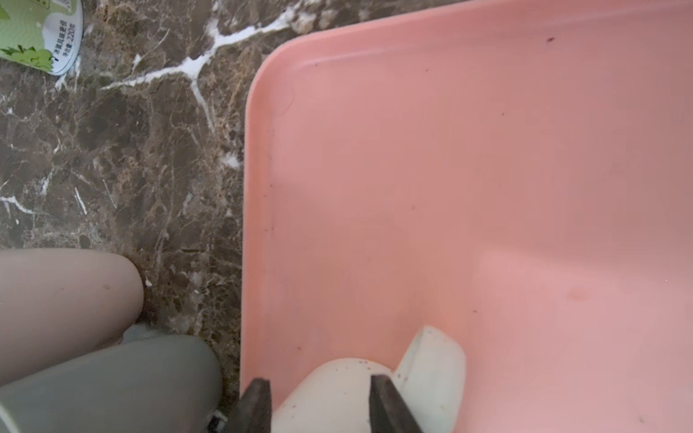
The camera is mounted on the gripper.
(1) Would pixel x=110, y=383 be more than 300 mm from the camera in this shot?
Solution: No.
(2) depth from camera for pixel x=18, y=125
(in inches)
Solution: 10.9 in.
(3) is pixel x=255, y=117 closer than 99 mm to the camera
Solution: No.
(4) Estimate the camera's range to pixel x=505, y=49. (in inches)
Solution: 5.1 in.
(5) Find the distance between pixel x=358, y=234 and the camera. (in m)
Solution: 0.156 m.
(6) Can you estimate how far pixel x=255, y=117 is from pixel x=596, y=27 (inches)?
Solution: 5.9 in.
